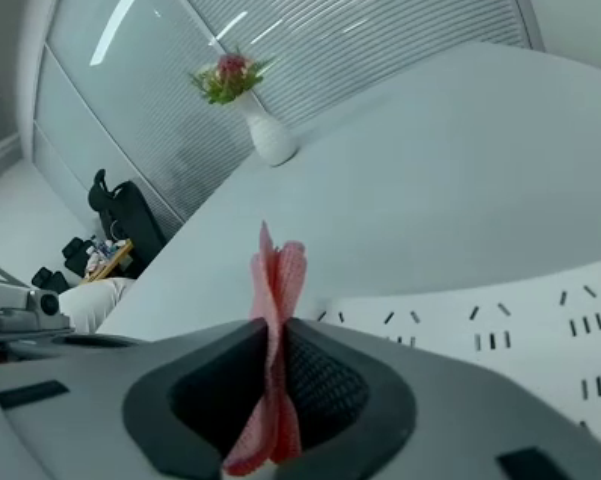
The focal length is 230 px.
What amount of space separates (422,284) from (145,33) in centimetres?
148.5

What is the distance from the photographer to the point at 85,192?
1918 mm

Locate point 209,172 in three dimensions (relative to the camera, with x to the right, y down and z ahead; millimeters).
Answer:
(-561, -408, 1289)

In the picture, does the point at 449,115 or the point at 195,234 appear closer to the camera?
the point at 449,115

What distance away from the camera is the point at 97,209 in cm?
102.4

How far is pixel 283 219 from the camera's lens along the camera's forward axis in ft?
1.144

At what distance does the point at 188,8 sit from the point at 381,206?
1187mm

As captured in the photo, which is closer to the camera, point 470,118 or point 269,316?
point 269,316

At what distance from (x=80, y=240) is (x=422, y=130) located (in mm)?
4181

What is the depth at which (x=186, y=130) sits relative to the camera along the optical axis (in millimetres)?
1108

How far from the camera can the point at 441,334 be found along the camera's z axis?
0.101m

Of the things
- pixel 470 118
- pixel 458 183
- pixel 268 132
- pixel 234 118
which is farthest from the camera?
pixel 234 118

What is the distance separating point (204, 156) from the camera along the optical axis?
120.9 cm

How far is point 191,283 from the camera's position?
0.365 m

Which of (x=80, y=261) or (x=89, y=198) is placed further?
(x=80, y=261)

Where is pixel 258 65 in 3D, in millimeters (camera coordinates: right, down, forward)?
(-95, -421, 450)

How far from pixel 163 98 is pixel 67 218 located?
10.332ft

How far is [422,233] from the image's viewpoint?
0.618 feet

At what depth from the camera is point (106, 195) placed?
936 mm

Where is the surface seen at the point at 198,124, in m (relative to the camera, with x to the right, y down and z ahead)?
(-0.550, -0.621, 1.061)

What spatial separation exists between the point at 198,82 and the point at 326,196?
1.393 feet

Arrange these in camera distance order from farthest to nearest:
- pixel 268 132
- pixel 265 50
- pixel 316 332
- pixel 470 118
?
pixel 265 50
pixel 268 132
pixel 470 118
pixel 316 332

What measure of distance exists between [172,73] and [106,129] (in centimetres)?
86.6
